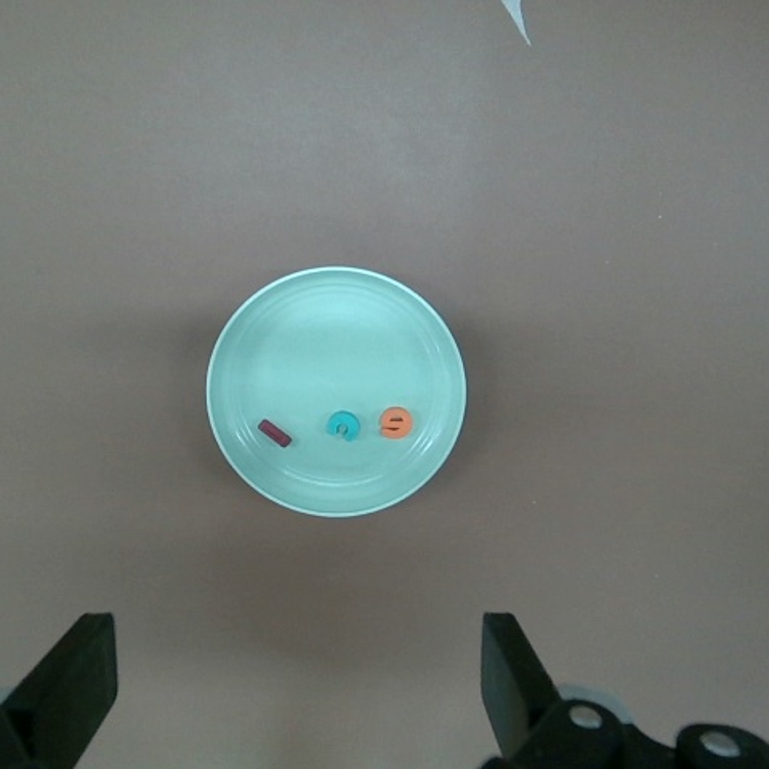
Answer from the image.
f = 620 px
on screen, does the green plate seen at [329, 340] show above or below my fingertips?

above

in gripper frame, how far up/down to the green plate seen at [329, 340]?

7.4 cm up

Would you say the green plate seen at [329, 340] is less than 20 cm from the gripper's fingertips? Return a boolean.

false

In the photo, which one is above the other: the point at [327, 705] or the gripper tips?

the gripper tips

